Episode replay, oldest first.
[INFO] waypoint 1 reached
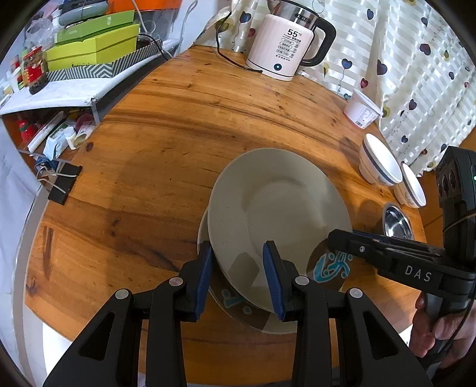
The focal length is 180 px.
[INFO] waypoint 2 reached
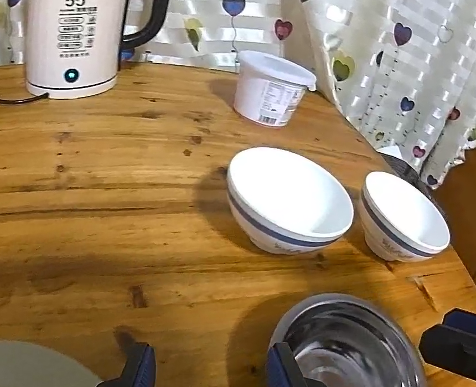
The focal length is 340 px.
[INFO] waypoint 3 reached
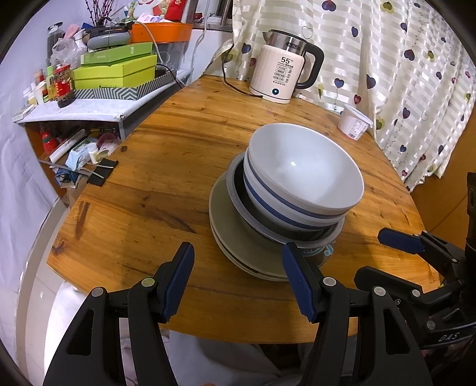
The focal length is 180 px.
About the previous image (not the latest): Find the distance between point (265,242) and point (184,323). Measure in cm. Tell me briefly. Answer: Estimated: 8.7 cm.
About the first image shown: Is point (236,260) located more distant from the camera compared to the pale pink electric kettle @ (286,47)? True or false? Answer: false
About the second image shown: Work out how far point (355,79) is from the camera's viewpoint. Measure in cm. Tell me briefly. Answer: Depth: 75.9 cm.
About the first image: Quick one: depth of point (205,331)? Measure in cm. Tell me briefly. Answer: About 12.0 cm.
